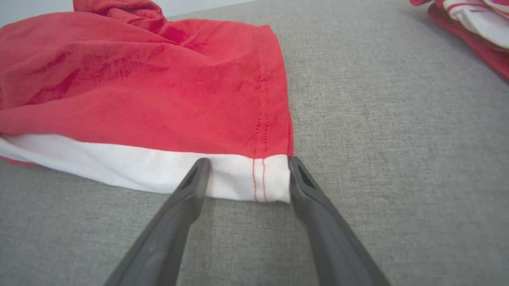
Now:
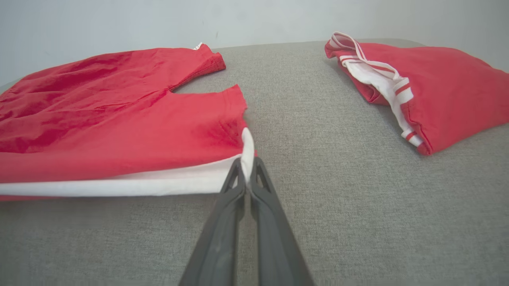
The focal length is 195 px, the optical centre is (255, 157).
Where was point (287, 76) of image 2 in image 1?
[352, 38]
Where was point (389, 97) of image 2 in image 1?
out of view
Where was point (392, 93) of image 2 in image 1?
out of view
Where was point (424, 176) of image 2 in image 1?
out of view
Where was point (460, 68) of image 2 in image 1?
out of view
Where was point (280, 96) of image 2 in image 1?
[351, 73]
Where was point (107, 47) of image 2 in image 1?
hidden
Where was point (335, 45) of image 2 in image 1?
out of view
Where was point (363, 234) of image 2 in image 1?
out of view
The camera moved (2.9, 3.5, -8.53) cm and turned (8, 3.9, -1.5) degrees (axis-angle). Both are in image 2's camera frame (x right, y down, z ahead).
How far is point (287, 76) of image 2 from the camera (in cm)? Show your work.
Match in image 1: (352, 38)
Lens distortion: small
Without the rotation = (352, 38) rotated by (-8, -3.9, 1.5) degrees = (332, 78)
Shift in x = 332 - 287 = 45 px
Pixels from centre = 332 - 255 = 77 px
Depth = (focal length · move right - pixels from centre · move ahead) / shift = (195 · 2.9 - 77 · (-8.53)) / 45 = (565.5 - (-656.81)) / 45 = 1222.31 / 45 = 27.2 cm
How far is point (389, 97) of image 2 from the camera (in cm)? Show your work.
Match in image 1: out of view, so can't triangulate
Depth ≈ 18.5 cm
